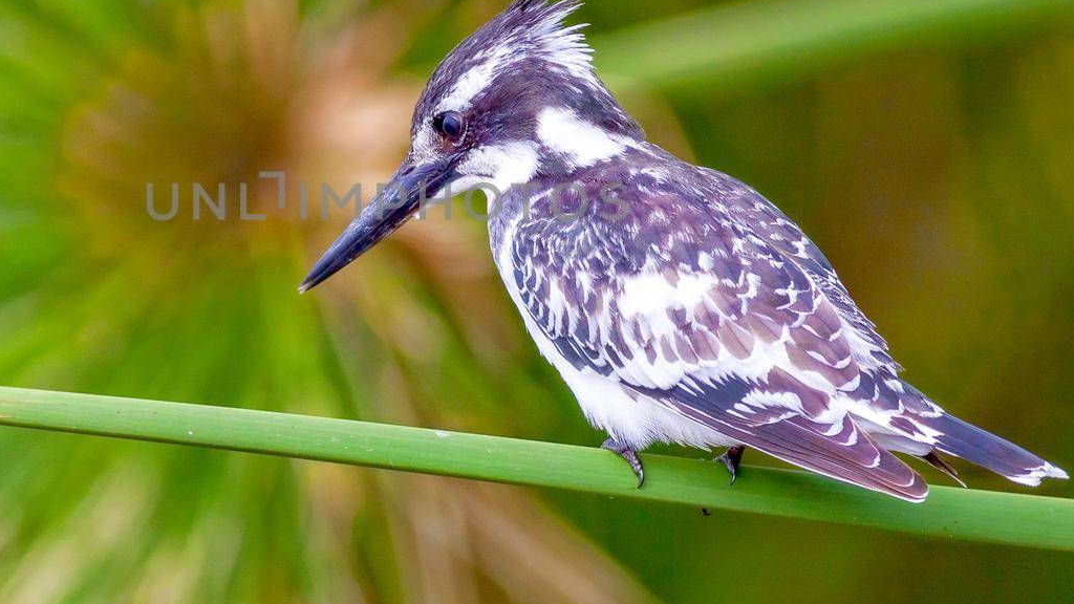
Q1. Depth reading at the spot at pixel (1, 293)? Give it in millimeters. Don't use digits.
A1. four hundred forty-five millimetres

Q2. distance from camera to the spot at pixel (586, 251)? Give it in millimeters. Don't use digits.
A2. four hundred forty-four millimetres

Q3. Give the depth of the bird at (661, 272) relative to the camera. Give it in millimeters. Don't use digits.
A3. four hundred twenty-nine millimetres

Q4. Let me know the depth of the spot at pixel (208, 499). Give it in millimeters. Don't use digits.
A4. four hundred forty-four millimetres

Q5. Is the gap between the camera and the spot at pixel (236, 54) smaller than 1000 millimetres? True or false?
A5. true

